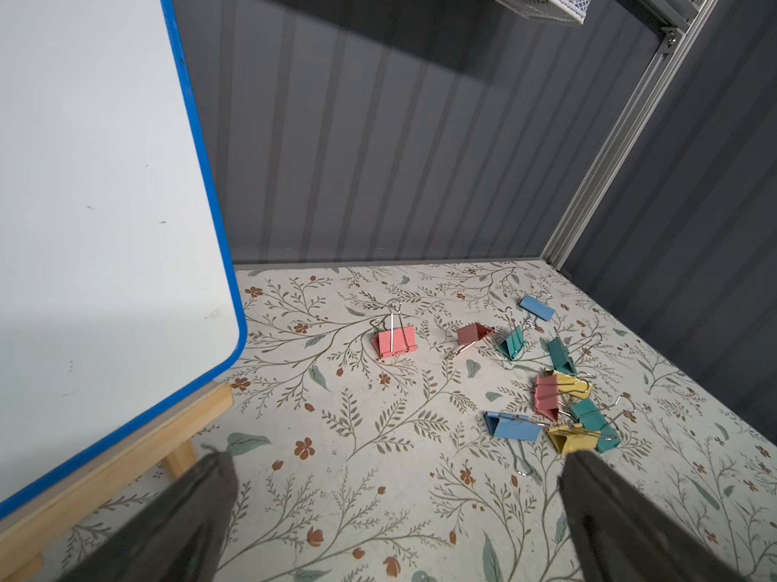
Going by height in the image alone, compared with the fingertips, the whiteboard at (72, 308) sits higher.
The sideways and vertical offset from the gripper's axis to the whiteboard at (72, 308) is 14 centimetres to the left and 1 centimetre up.
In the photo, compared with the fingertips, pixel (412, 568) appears lower.
